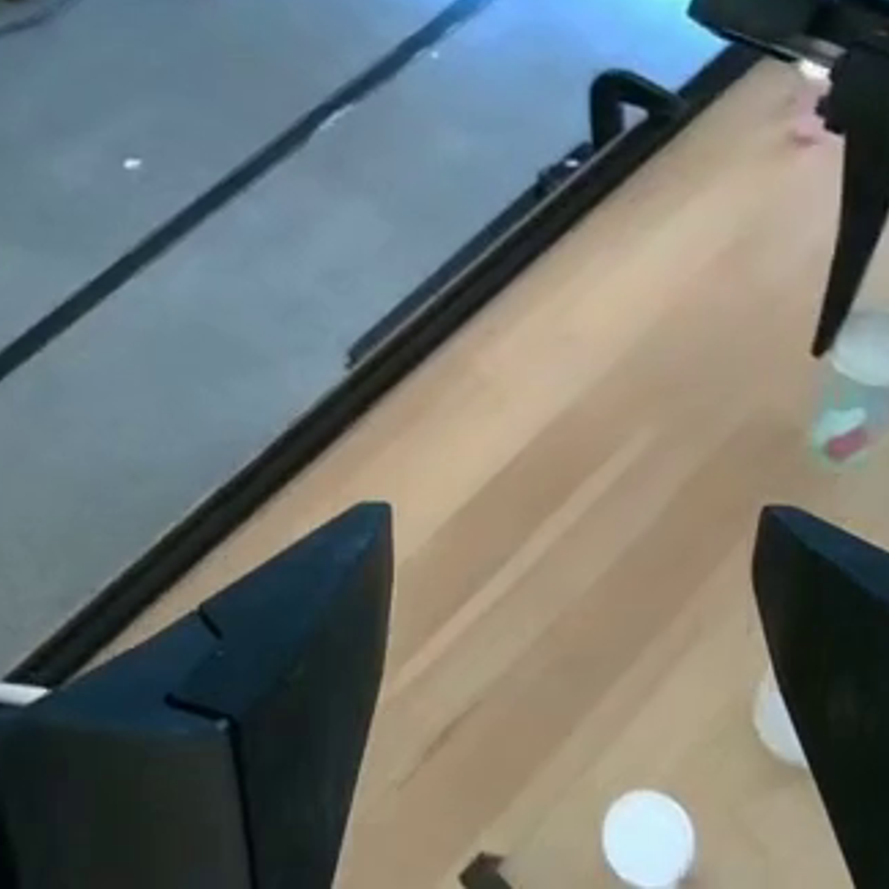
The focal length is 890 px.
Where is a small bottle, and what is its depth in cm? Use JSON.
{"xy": [876, 351], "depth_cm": 26.7}
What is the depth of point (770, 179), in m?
0.659
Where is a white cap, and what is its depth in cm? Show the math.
Position in the image: (644, 835)
Edges: (603, 839), (693, 839)
Size in pixels = 693 − 603 = 90 px
Actual size ≈ 2.6 cm
Distance from the camera = focal length × actual size ÷ size in pixels = 890 × 2.6 ÷ 90 = 25.7 cm
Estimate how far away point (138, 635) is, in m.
0.537
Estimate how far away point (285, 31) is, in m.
2.334
